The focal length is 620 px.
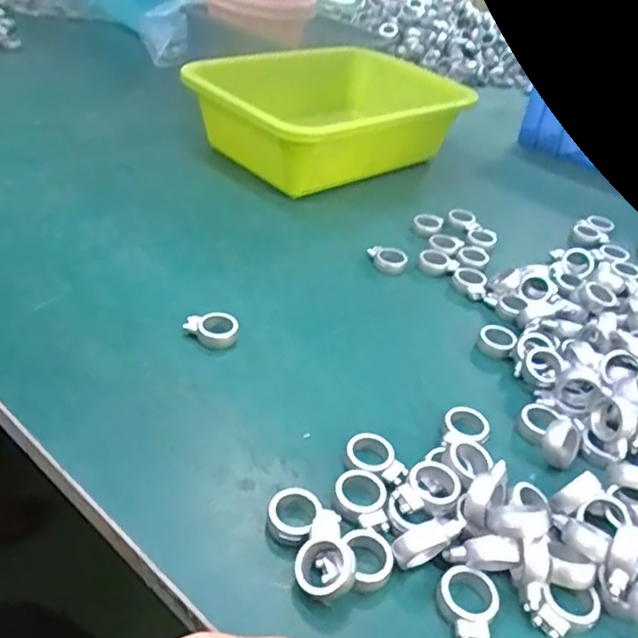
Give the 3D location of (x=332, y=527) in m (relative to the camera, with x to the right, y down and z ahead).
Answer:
(0.006, 0.096, 0.284)

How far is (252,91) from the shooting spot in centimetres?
68.8

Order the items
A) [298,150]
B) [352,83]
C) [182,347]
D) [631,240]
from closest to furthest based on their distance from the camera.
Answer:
[182,347] < [298,150] < [631,240] < [352,83]

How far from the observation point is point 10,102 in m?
0.66

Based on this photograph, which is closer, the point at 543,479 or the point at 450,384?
the point at 543,479

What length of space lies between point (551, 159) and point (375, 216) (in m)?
0.30

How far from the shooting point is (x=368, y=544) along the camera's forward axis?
286 mm

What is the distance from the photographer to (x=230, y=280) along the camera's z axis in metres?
0.45

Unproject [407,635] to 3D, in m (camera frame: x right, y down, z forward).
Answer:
(0.037, 0.135, 0.263)

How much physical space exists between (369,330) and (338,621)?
0.21 m

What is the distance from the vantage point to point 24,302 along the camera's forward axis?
1.313 ft

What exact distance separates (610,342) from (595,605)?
183 millimetres

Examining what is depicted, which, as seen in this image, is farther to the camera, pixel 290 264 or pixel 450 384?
pixel 290 264

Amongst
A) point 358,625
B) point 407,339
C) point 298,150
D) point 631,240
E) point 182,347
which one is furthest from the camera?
point 631,240

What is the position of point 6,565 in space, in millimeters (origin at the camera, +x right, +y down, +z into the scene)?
(-510, 402, 1010)

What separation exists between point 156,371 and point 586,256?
1.186 feet

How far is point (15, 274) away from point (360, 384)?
250 millimetres

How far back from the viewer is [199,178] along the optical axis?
58.8cm

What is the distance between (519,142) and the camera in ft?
2.56

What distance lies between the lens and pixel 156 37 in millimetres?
886

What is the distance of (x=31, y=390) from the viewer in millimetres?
342

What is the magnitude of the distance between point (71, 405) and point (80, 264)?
0.15 meters

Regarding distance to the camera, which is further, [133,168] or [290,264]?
[133,168]
